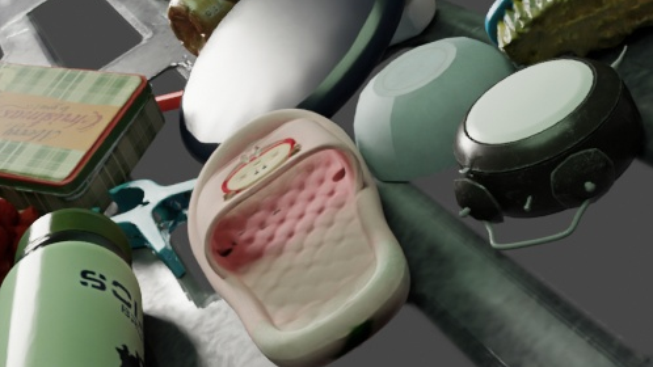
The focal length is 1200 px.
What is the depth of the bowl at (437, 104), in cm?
68.9
